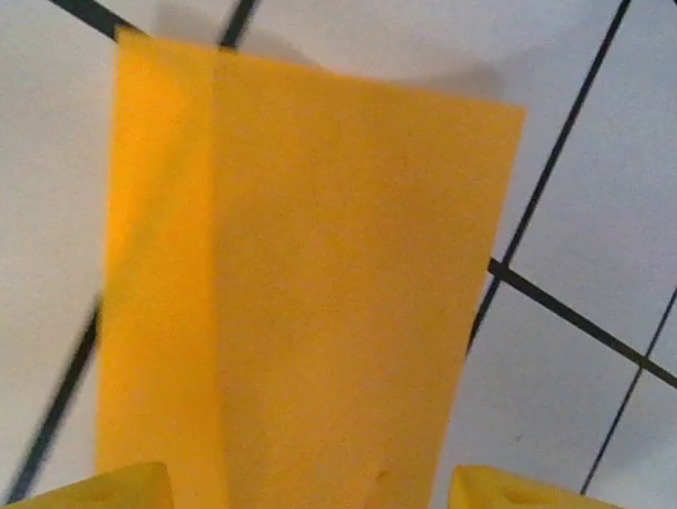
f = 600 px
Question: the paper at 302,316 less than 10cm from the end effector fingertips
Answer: Yes

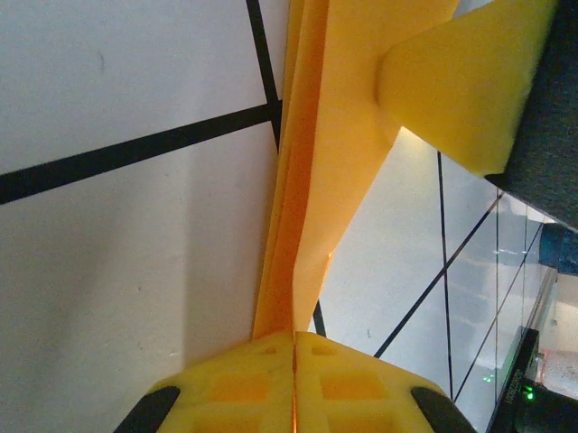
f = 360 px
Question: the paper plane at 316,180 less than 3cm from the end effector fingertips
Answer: No

